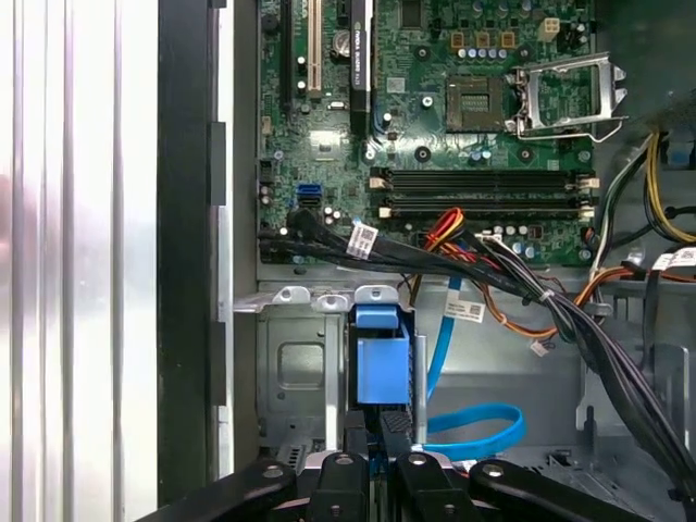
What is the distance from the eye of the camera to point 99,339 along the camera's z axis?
0.336m

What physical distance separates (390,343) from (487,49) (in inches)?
9.83

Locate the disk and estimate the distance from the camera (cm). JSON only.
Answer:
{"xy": [382, 365], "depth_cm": 17.4}

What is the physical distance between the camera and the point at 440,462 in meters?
0.118

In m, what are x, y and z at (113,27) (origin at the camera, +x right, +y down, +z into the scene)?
(-0.182, -0.187, 0.336)

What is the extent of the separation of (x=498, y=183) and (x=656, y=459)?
7.38 inches

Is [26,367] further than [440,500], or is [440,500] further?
[26,367]

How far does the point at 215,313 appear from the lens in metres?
0.163

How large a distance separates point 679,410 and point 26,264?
0.451 metres

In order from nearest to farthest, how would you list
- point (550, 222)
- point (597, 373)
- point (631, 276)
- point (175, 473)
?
point (175, 473)
point (597, 373)
point (631, 276)
point (550, 222)

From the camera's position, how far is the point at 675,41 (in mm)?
246

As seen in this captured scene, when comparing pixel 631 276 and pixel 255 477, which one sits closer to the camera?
pixel 255 477

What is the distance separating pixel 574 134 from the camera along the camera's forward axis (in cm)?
29.9

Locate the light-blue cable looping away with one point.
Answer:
(488, 446)

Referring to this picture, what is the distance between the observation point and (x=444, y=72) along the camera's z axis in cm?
31.6

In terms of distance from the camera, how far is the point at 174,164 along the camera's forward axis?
0.158 m

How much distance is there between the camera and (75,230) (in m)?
0.336

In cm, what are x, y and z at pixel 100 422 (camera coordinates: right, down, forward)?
(-19.2, 12.3, 33.5)

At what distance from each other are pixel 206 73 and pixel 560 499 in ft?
0.561
